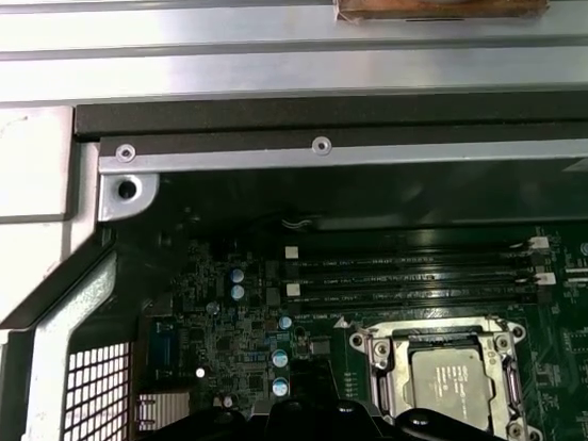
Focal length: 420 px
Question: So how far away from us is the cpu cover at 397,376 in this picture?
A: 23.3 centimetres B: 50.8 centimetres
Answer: A: 23.3 centimetres

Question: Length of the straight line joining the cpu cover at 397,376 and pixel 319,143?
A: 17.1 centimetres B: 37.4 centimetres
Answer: A: 17.1 centimetres

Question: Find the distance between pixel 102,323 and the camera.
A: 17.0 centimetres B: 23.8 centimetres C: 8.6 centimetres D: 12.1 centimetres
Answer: A: 17.0 centimetres

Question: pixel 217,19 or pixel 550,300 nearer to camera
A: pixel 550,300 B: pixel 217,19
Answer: A: pixel 550,300

